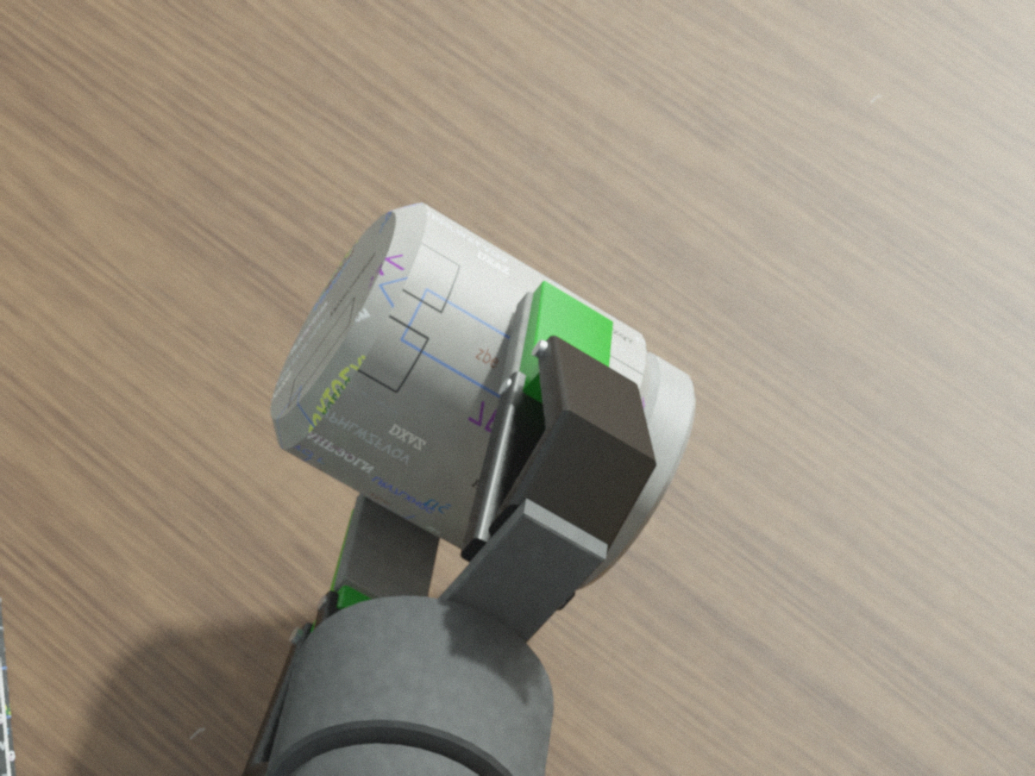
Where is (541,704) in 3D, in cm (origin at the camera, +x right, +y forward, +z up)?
(0.6, 59.6, -7.4)

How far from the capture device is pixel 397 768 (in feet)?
1.822

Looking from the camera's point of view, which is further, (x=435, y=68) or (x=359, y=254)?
(x=435, y=68)

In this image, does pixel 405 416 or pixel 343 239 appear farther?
pixel 343 239

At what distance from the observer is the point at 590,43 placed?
2.907 ft

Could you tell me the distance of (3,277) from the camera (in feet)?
2.696

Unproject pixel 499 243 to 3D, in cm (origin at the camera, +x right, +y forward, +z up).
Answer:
(-0.6, 83.5, 4.7)

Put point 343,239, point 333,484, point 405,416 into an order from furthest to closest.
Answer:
point 343,239 → point 333,484 → point 405,416

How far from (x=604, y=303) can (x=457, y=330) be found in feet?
0.539

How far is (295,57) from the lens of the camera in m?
0.879

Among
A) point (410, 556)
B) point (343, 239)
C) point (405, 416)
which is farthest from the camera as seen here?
point (343, 239)

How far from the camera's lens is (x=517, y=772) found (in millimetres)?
571

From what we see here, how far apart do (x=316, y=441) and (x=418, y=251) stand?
0.187 feet

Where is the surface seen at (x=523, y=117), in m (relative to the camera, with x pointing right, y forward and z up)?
(0.002, 0.866, 0.091)

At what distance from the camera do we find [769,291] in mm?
827

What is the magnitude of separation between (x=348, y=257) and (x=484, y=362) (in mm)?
69

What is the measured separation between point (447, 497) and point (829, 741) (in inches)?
5.60

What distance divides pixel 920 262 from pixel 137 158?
0.855 feet

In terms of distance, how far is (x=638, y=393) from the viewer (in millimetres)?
626

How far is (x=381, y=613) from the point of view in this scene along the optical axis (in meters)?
0.591

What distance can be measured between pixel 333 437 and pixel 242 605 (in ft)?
0.344

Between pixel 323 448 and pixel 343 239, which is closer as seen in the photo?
pixel 323 448

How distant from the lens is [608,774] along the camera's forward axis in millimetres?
727
